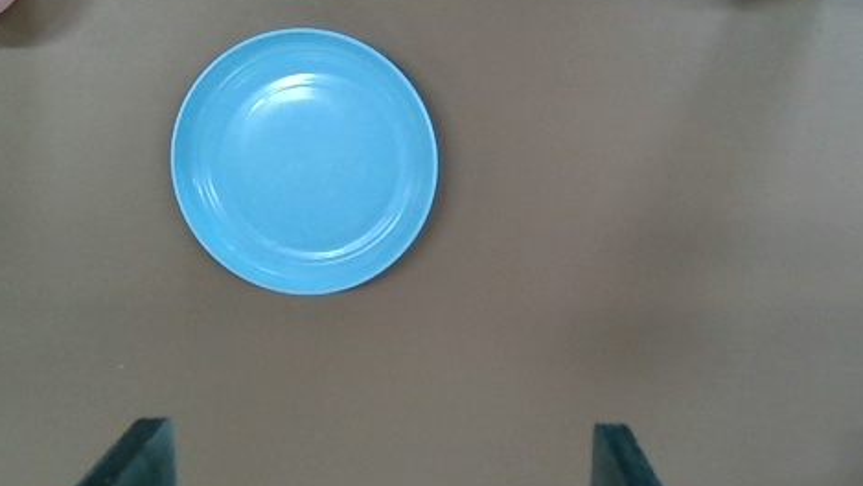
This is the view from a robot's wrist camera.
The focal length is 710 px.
1. lateral/vertical alignment correction for the blue plate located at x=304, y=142
0.087 m to the left, 0.045 m up
2. What distance separates the blue plate from the camera?
around 0.548 m
